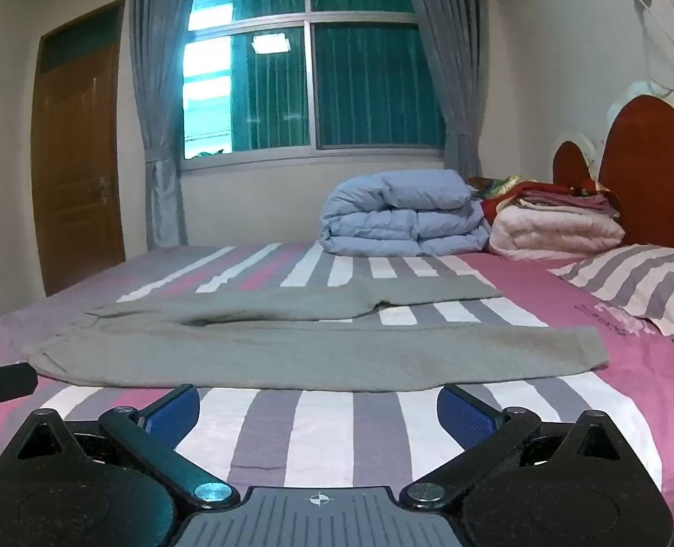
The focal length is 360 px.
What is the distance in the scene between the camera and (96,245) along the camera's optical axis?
1.982 metres

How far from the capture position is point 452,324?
53.3 cm

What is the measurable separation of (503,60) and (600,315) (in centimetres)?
198.8

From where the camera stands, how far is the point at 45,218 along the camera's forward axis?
1.931 m

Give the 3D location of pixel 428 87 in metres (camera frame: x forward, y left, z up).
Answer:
(1.939, -0.559, 1.135)

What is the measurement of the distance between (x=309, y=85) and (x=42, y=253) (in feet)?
7.215

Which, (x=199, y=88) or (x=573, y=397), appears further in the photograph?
(x=199, y=88)

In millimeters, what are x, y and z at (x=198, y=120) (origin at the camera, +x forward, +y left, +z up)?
(1971, 837, 963)

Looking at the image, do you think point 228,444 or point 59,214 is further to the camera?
point 59,214

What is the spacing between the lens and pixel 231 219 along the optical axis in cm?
201.5

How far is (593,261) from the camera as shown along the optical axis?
0.769 meters

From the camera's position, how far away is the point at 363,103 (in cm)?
196.7

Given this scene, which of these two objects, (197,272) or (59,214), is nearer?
(197,272)

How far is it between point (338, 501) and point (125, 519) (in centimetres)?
3.6

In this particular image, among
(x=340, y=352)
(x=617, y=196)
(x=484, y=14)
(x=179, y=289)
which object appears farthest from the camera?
(x=484, y=14)

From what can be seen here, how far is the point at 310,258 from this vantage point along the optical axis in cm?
111.7

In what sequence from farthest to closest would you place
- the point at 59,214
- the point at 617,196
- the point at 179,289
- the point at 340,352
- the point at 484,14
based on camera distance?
the point at 59,214, the point at 484,14, the point at 617,196, the point at 179,289, the point at 340,352

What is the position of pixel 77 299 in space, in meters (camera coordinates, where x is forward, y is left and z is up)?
(0.775, 0.686, -0.058)

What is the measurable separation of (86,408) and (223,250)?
3.968 feet

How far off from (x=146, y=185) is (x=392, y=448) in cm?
204.7

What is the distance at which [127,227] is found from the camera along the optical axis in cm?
198.2

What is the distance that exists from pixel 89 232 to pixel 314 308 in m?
2.101

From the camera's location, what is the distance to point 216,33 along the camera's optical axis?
182.1 centimetres
